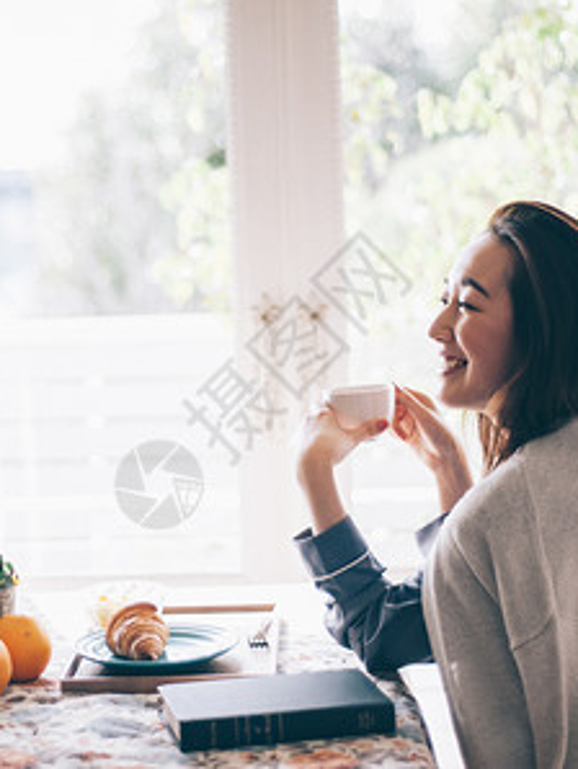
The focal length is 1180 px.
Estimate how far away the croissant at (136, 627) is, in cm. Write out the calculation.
Opposite edges: (104, 631), (169, 631)
True size ≈ 7.8 cm
Apparent size = 169 - 104 = 65 px
Distance = focal length × true size / apparent size = 1180 × 7.8 / 65 = 141.6 cm
